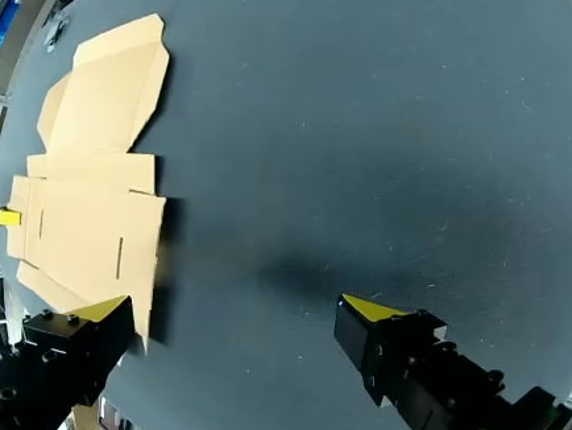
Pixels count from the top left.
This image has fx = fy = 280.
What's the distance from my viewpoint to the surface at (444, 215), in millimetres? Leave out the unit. 161
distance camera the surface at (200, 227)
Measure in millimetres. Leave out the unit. 213
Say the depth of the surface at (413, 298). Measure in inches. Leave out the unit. 6.4
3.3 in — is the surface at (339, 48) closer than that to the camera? no
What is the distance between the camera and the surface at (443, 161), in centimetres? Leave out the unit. 16.2
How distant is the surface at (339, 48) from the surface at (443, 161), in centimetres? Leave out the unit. 11.4
